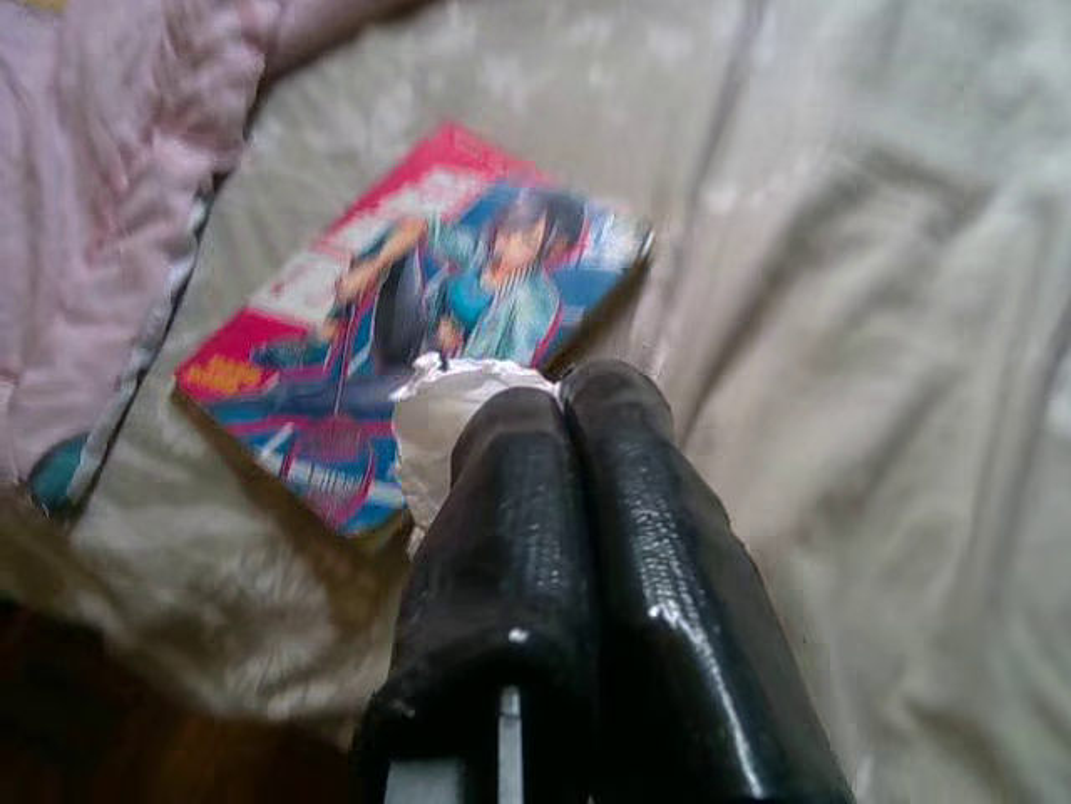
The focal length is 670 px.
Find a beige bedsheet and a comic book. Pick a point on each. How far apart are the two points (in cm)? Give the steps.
Beige bedsheet: pixel (849, 166), depth ≈ 36.2 cm
Comic book: pixel (466, 258), depth ≈ 34.0 cm
Gap across the image ≈ 21.4 cm
Depth gap = 36.2 - 34.0 = 2.2 cm
Total distance = √(gap across the image² + depth gap²) = √(21.4² + 2.2²) = 21.5 cm
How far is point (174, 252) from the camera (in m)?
0.34
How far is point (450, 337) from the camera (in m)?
0.32
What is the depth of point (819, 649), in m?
0.26
